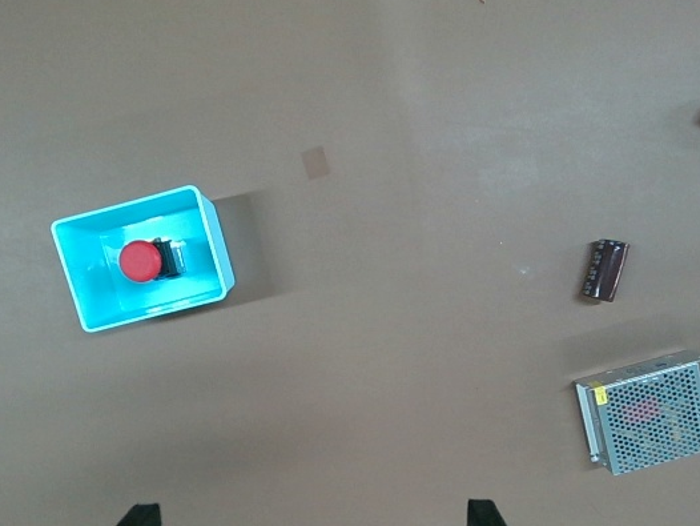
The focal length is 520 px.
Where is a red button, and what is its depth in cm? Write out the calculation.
Location: (140, 260)
Edge pixels: (119, 261), (161, 261)
Size in pixels = 161 - 119 = 42 px
True size ~ 3.9 cm
Distance from the camera = focal length * true size / size in pixels = 520 * 3.9 / 42 = 48.3 cm
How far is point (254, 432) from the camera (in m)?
0.575
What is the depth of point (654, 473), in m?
0.574
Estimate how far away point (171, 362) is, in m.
0.566
